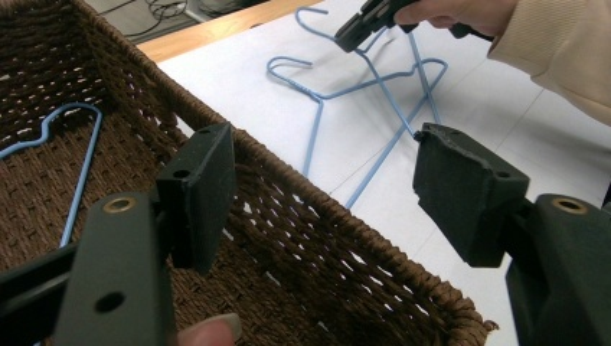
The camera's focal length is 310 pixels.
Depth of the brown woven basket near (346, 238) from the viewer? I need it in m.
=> About 0.146 m.
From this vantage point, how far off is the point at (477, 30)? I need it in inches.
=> Depth: 13.5 in.
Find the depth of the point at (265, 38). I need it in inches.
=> Somewhere near 18.8 in.
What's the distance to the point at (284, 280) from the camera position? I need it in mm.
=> Roughly 233 mm.
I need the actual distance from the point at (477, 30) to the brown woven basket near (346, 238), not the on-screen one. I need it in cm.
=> ~32.2 cm
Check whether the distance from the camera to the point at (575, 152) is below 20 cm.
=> nope
